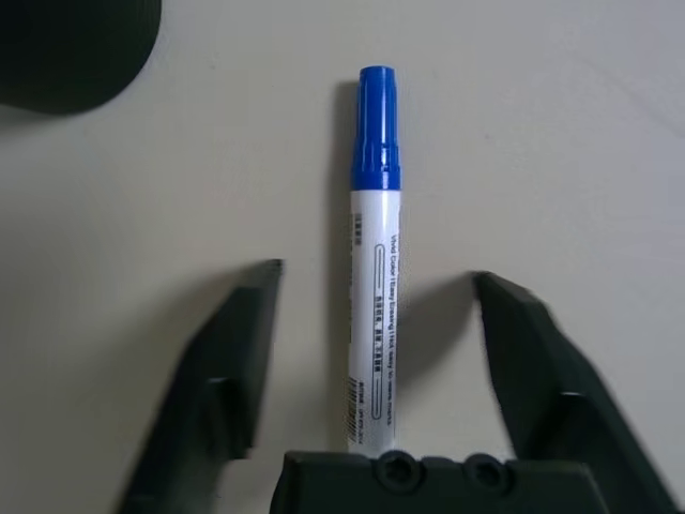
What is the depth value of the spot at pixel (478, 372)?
Roughly 14.6 cm
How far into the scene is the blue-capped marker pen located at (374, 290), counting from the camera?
Roughly 12.8 cm
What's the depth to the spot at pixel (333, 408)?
Roughly 14.9 cm
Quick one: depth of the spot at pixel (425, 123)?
Roughly 13.7 cm
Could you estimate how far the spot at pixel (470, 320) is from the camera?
Roughly 14.4 cm
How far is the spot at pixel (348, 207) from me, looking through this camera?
Roughly 14.1 cm
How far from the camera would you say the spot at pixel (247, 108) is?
Roughly 13.9 cm
